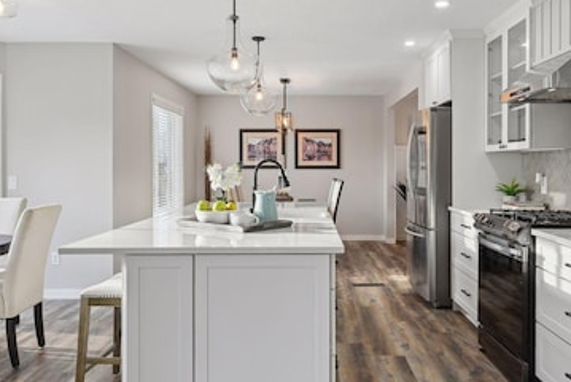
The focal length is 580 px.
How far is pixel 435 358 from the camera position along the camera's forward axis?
145 inches

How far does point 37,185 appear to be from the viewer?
549cm

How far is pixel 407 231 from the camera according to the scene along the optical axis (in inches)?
222

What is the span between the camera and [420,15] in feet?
14.1

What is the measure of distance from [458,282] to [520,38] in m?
1.98

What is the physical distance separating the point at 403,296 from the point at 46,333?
304 cm

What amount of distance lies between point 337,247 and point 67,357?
225 centimetres

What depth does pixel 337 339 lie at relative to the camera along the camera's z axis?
4.08 metres

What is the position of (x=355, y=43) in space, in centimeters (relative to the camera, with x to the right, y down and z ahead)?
(66, -139, 533)

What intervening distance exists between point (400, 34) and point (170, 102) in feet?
11.7

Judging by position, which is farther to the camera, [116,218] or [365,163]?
[365,163]

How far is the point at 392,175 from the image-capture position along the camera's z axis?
360 inches

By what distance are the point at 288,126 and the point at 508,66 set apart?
157 inches

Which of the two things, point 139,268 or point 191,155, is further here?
point 191,155

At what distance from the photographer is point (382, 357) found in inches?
146

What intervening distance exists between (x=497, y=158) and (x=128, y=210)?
3.57m

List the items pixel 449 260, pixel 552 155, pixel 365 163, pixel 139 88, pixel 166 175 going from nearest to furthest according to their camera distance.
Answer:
1. pixel 552 155
2. pixel 449 260
3. pixel 139 88
4. pixel 166 175
5. pixel 365 163

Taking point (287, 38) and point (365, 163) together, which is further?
point (365, 163)

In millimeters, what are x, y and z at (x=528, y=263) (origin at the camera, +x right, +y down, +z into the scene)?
(1305, 386, 3036)

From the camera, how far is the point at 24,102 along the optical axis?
5460 mm

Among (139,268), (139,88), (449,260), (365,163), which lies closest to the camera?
(139,268)

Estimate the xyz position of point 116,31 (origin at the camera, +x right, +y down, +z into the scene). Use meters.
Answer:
(-1.42, -1.36, 4.91)

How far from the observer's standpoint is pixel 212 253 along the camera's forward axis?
250cm
